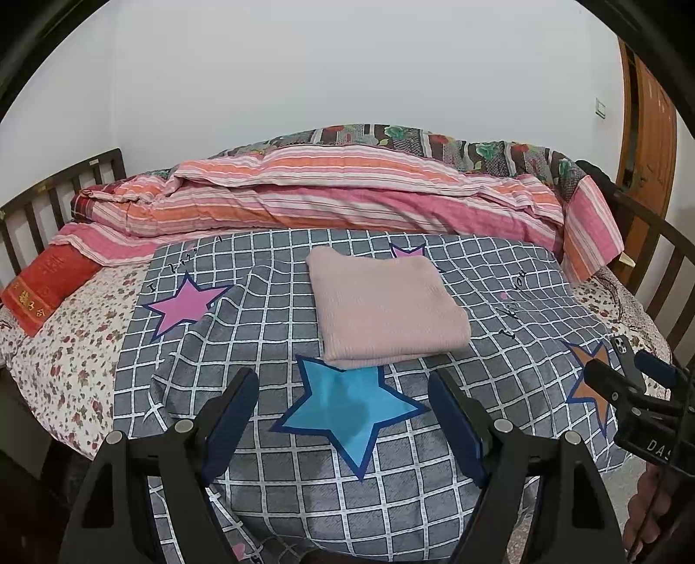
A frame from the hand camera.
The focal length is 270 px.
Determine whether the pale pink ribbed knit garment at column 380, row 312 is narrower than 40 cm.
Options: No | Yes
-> Yes
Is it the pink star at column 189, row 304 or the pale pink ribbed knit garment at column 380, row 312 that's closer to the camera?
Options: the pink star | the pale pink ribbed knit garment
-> the pale pink ribbed knit garment
